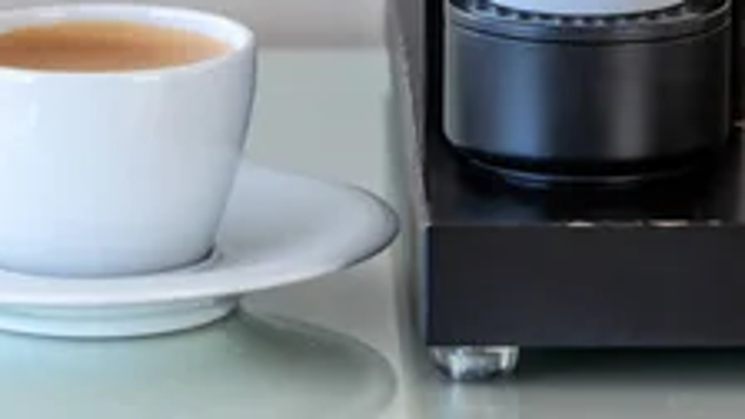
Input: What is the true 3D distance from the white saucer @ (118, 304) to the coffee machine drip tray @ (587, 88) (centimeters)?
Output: The distance is about 13.7 centimeters.
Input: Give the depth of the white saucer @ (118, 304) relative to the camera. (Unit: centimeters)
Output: It's about 118.8 centimeters away.
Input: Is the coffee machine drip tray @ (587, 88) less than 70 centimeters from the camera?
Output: No.
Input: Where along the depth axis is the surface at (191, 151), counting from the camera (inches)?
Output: That's 47.1 inches.
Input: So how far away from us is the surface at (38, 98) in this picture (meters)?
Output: 1.183 meters, roughly.
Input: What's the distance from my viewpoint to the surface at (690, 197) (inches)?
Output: It's roughly 46.0 inches from the lens.
